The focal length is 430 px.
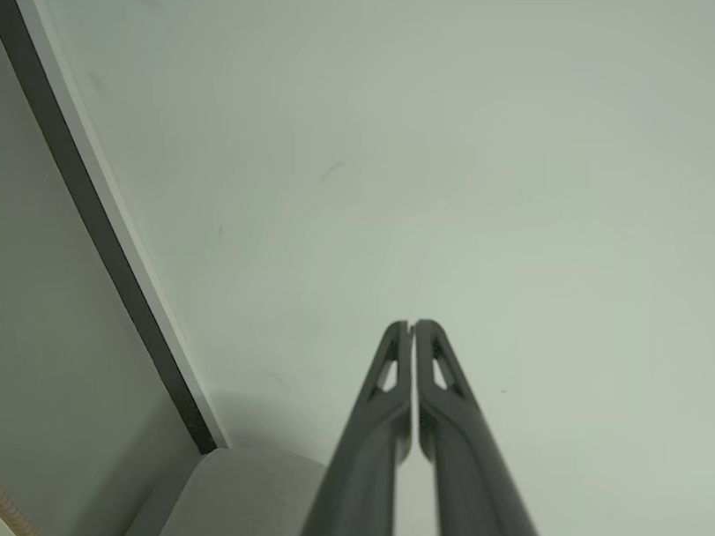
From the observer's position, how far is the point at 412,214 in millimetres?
595

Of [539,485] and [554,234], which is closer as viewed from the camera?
[554,234]

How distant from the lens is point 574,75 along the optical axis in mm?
487

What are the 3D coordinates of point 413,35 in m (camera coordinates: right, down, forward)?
(0.063, -0.262, 0.498)

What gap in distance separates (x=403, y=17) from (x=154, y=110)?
0.333 m

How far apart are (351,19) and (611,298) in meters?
0.507

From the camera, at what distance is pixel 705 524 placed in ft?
2.586

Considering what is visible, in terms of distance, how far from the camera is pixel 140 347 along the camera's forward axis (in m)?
0.759

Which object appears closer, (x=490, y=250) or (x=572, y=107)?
(x=572, y=107)

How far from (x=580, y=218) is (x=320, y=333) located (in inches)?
16.95

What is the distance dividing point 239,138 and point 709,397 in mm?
832

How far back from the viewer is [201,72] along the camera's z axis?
0.554m

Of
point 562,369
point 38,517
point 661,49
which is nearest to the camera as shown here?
point 661,49

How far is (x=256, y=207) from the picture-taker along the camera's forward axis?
24.64 inches

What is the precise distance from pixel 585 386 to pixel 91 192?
2.674 feet

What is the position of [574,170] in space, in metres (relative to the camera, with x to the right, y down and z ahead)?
(0.278, -0.126, 0.535)

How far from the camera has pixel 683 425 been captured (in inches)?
26.55

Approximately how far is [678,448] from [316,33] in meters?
0.886

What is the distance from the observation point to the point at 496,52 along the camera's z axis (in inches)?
19.34

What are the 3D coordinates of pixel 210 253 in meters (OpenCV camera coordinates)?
(-0.219, -0.021, 0.673)

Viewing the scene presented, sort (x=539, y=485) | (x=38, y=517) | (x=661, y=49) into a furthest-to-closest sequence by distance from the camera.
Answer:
(x=539, y=485), (x=38, y=517), (x=661, y=49)

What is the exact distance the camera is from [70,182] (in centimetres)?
64.2

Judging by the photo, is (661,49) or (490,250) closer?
(661,49)
